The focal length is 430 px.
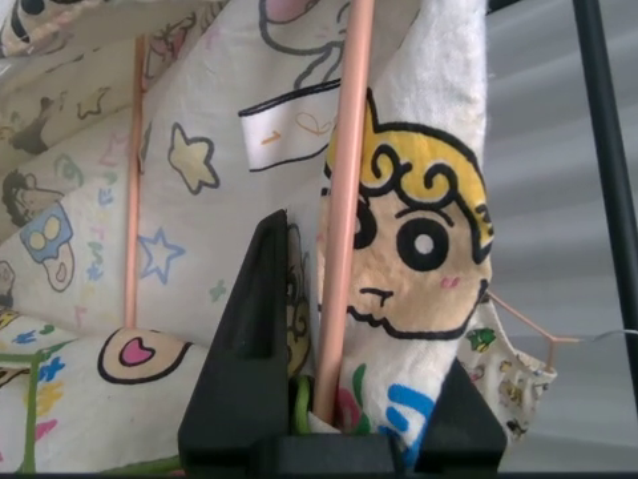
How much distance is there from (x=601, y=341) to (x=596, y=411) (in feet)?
0.490

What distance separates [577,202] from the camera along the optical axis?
1068 mm

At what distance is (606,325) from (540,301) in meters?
0.136

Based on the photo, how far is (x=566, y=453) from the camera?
973 mm

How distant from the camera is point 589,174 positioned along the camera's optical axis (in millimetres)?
1062

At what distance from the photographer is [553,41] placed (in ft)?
3.778

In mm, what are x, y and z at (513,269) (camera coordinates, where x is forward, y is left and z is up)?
(1122, -482, -74)

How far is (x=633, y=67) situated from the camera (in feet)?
3.452

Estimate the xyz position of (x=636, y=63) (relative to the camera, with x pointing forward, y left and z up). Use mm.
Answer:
(1050, -724, 405)

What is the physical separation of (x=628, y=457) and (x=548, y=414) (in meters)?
0.148

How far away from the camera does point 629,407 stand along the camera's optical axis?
3.044 feet

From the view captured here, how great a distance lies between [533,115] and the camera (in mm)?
1155

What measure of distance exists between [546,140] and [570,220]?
21.3 cm

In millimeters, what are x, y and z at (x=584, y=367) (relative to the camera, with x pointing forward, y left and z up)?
(998, -581, -283)

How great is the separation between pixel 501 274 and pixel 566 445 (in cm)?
39.6

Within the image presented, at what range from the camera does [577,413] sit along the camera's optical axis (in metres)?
0.985

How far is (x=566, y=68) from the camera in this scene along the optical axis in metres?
1.126

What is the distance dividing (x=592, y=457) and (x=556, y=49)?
0.961 m
